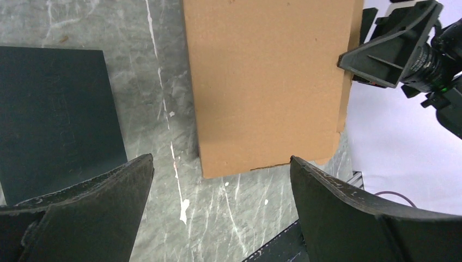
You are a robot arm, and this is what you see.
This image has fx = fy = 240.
Operator: Give the horizontal offset in the image from the fingertips to the cardboard at (272, 85). (in centimetres) No need to be exact. Positive means right.
Robot: 5
Operator: The cardboard at (272, 85): still ahead of the fingertips after they advance 30cm in the direction they face?
Robot: No.
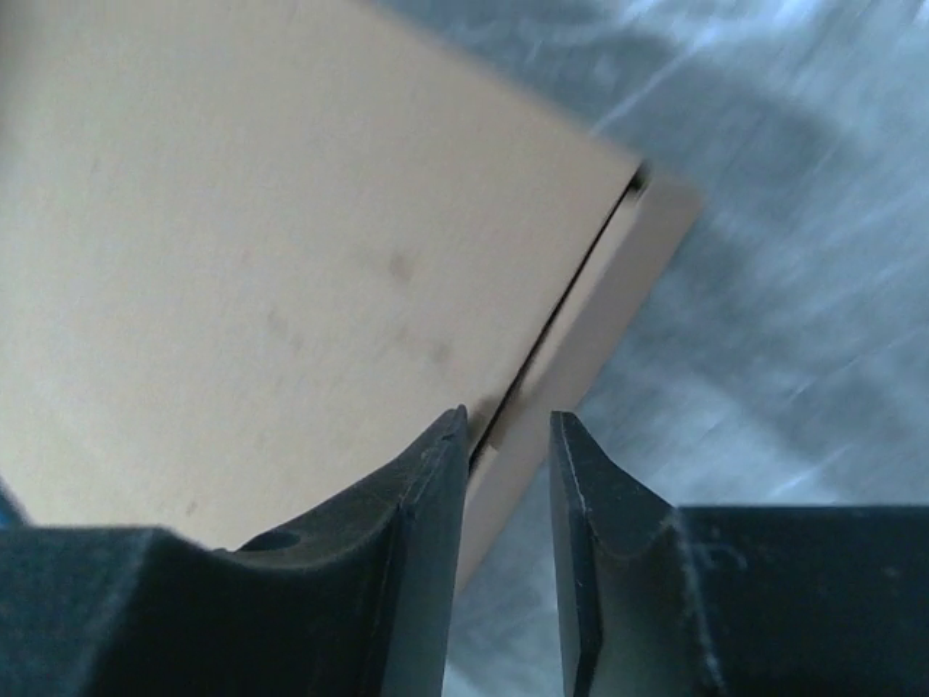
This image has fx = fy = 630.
Operator: Give the horizontal offset in the image from the fingertips to the box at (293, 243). (in centimetres) No need to be exact. Positive means right.
Robot: -6
Operator: The box: still ahead of the fingertips after they advance 2cm in the direction they face?
Robot: Yes.
